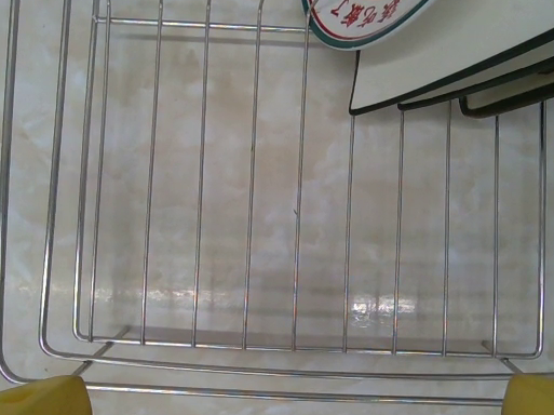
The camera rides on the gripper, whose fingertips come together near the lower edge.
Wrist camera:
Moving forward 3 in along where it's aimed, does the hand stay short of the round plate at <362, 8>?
yep
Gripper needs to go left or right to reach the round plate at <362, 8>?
right
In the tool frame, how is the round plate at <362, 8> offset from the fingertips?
right: 1.4 in, then up: 3.3 in, then forward: 7.4 in
